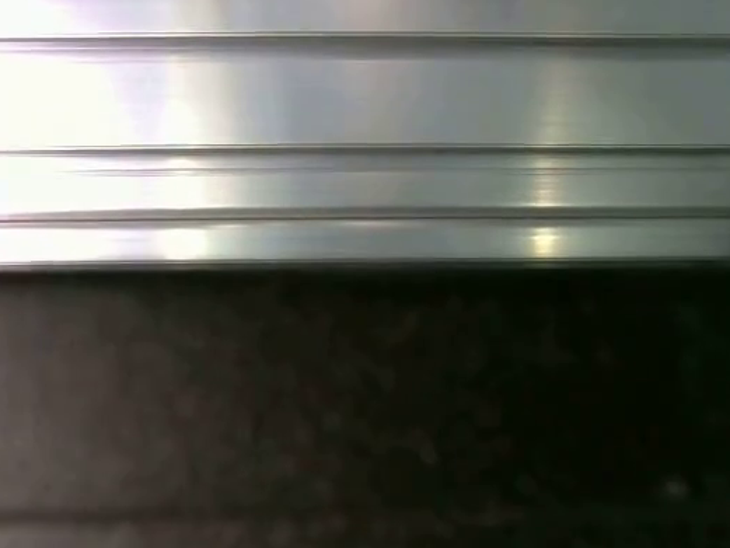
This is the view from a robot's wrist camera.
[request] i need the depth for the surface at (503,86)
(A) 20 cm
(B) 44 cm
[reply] A
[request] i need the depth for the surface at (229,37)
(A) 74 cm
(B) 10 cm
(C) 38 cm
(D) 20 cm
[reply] D
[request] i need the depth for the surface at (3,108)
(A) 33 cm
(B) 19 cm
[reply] B
